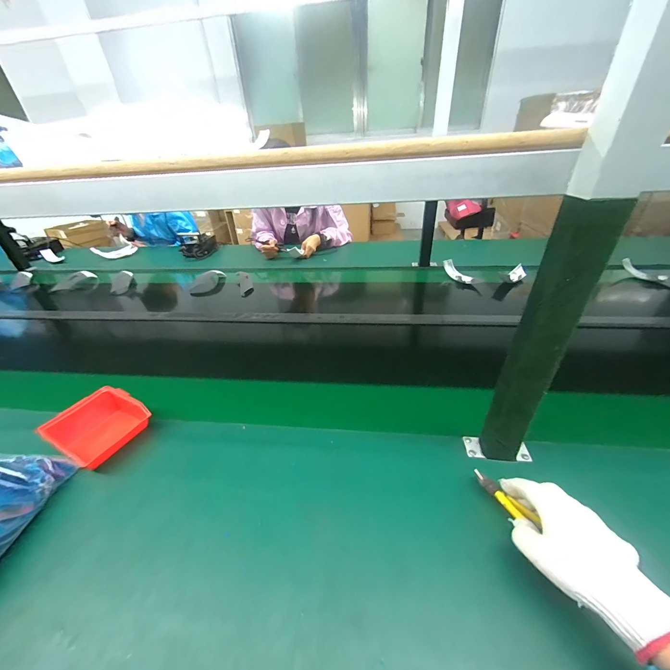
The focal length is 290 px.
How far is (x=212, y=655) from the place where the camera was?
31.5cm

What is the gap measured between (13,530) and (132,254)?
1598 mm

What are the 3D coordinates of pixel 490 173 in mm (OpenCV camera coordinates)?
(160, -166, 297)

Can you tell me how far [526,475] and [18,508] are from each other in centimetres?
76.8

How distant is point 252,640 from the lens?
12.73 inches

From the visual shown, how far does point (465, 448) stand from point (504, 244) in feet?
4.563

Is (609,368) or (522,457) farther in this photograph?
(609,368)

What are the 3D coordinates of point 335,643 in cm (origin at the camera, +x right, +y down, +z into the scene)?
(0.0, 33.8, 31.6)

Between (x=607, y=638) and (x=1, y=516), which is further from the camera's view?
(x=1, y=516)

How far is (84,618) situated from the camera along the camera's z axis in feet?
1.100

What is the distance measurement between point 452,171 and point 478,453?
0.434 meters

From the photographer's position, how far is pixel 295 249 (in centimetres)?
139.0

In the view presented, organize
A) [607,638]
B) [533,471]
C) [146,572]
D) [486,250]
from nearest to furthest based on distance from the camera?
[607,638]
[146,572]
[533,471]
[486,250]

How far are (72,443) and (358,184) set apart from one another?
2.070 ft

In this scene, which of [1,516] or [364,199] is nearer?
[364,199]

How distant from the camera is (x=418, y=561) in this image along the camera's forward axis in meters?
0.373

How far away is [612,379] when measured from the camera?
1610 mm

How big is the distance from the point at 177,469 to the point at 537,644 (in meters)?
0.528

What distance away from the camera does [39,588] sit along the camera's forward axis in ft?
1.203

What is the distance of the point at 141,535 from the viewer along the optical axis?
41.4 centimetres

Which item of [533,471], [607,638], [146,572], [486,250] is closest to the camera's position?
[607,638]

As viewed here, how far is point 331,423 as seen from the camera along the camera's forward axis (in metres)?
0.666

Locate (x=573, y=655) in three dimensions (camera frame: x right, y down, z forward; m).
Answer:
(0.237, 0.319, 0.287)
